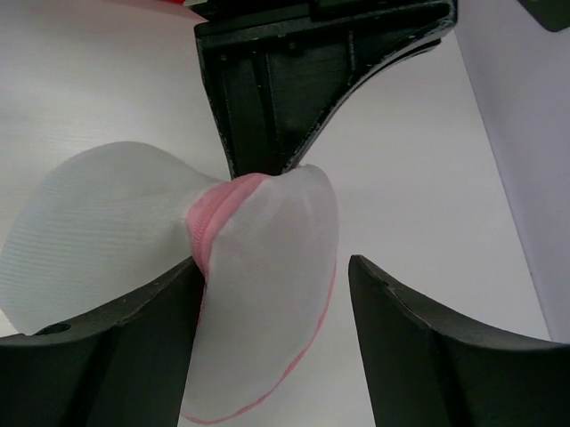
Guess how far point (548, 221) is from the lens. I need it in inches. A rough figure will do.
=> 21in
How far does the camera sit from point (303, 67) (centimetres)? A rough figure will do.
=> 14cm
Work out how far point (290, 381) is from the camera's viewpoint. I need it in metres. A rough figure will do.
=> 0.33m
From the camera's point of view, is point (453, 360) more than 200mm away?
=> nope
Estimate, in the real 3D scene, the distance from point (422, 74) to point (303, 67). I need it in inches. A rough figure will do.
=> 20in
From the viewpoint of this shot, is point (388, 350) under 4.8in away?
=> yep
